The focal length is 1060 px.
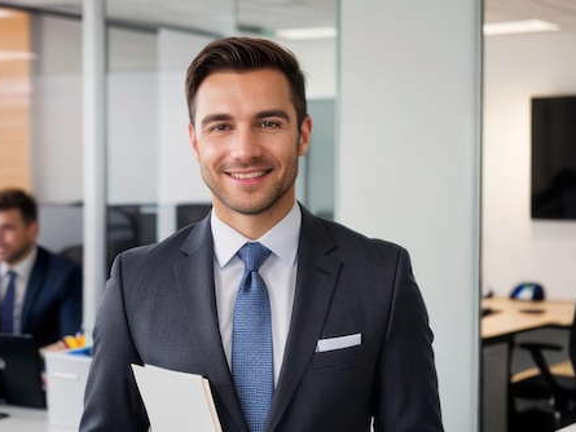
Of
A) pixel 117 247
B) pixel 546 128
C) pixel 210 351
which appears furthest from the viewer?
pixel 546 128

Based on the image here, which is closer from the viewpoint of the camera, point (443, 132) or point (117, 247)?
point (443, 132)

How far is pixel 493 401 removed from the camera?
523 centimetres

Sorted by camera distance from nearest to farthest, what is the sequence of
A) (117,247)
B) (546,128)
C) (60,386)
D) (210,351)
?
(210,351) → (60,386) → (117,247) → (546,128)

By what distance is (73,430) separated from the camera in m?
3.58

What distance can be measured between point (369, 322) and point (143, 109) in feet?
10.5

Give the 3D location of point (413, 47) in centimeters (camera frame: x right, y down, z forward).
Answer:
(45, -60, 376)

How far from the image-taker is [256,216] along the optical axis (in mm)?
1811

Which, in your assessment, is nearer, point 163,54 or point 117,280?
point 117,280

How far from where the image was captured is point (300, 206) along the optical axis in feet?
6.39

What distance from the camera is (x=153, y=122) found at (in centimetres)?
486

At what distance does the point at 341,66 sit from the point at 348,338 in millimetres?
2261

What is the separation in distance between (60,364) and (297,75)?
2.11 meters

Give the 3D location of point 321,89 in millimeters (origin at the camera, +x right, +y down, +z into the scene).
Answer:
(129, -484, 4041)

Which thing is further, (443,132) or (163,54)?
(163,54)

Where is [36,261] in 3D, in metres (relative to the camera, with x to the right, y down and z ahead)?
(-1.21, 0.22, 5.09)

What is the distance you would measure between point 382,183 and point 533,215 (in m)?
5.01

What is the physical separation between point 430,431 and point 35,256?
362cm

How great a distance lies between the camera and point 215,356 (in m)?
1.76

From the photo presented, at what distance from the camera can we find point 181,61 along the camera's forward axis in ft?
15.9

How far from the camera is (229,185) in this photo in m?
1.73

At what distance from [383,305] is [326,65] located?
2319 millimetres

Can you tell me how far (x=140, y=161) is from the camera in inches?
192
